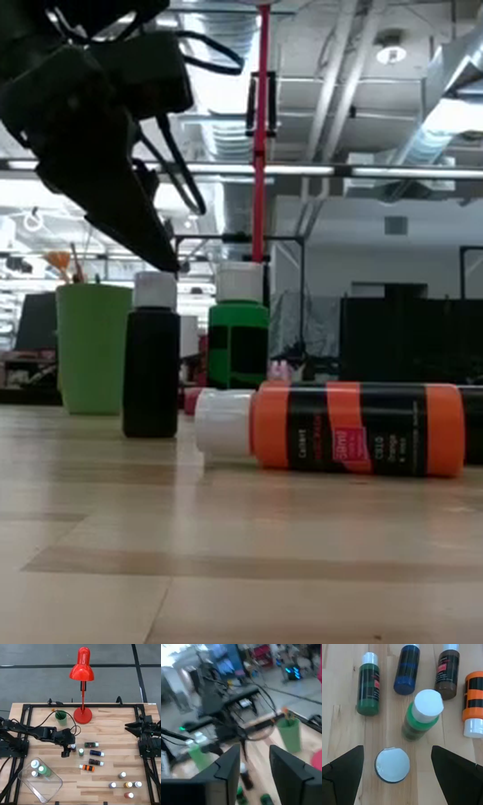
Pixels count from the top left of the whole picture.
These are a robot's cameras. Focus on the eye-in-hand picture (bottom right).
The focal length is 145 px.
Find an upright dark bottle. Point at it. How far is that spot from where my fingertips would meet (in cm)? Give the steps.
Where the fingertips would meet: pixel (401, 751), depth: about 11.0 cm
Upright dark bottle: pixel (392, 765), depth: about 11.3 cm
Forward = object depth - fingertip depth = 11.3 - 11.0 = 0.3 cm
Right of the fingertips: about -0.7 cm
Down from the fingertips: about 1.2 cm
Total distance = sqrt(forward^2 + right^2 + down^2) = sqrt(0.3^2 + (-0.7)^2 + 1.2^2) = 1.4 cm
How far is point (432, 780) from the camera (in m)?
0.20
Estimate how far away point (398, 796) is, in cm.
19.8
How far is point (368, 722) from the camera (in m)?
0.23
